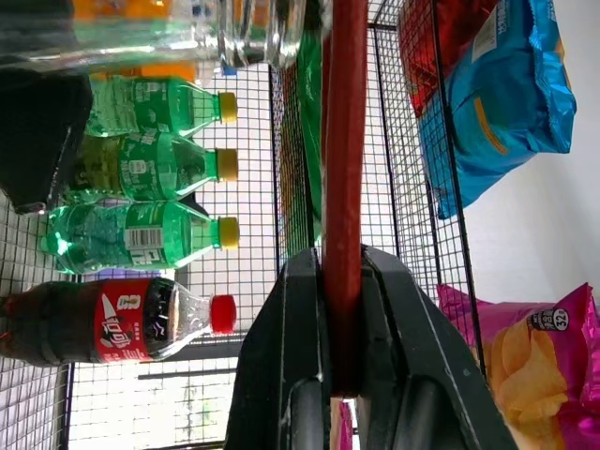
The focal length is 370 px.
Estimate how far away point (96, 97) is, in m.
0.32
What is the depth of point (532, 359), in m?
0.25
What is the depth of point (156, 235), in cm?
30.1
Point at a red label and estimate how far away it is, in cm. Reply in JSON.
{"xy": [119, 305], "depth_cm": 24.9}
